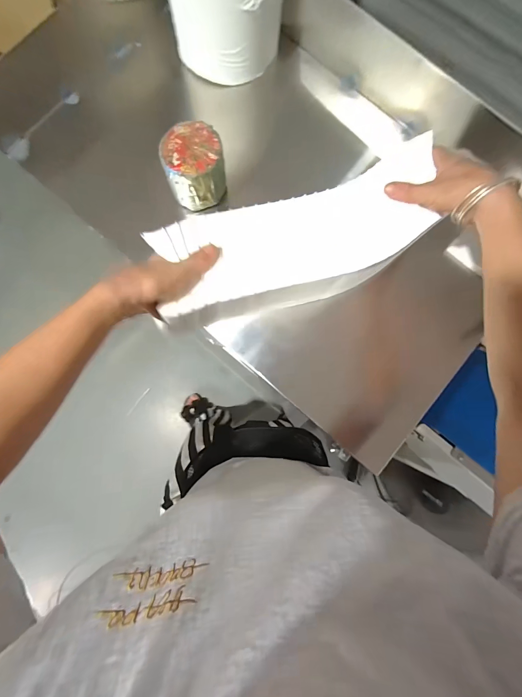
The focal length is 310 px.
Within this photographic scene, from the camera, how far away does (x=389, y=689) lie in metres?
0.139

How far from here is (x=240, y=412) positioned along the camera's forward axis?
128.5 centimetres

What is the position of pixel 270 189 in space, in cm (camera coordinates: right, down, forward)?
(2.8, -46.1, 89.6)

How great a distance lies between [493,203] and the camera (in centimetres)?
32.3

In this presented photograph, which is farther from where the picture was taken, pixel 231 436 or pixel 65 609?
pixel 231 436

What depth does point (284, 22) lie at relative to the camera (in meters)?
0.536

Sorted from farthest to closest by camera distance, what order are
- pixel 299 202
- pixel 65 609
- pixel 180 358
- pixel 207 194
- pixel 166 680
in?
1. pixel 180 358
2. pixel 207 194
3. pixel 299 202
4. pixel 65 609
5. pixel 166 680

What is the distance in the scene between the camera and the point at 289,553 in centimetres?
21.9

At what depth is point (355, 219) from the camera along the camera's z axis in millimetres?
401

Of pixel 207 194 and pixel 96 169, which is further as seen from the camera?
pixel 96 169

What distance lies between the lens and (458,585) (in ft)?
0.593

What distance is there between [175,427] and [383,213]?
130.4cm

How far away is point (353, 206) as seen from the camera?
40.0cm

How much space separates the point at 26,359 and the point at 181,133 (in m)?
0.365

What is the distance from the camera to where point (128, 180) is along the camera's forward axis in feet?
2.533

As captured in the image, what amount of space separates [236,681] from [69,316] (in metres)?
0.285

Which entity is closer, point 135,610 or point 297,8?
point 135,610

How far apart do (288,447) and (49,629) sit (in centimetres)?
36.9

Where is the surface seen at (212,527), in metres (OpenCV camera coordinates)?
(-0.037, 0.138, 0.237)

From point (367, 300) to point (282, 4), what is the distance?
515mm

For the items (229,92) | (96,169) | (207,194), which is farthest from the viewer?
(96,169)

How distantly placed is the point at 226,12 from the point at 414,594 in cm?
71.1

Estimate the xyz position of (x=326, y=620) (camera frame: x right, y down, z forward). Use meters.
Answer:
(0.037, 0.153, 0.173)
